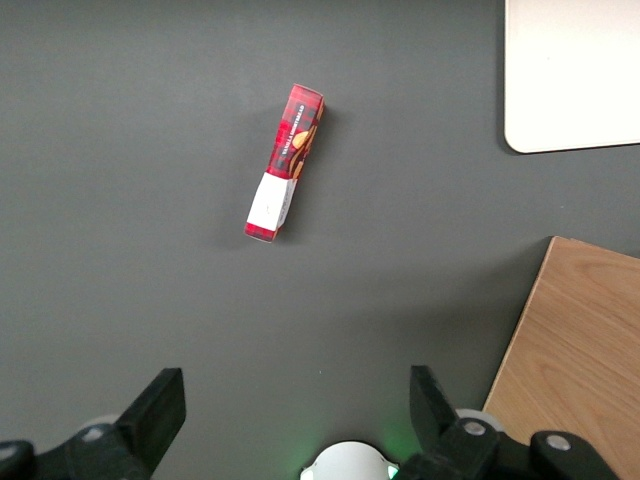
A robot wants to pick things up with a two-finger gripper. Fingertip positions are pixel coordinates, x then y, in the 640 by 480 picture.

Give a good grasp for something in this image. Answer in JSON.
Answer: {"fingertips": [[264, 159], [300, 172]]}

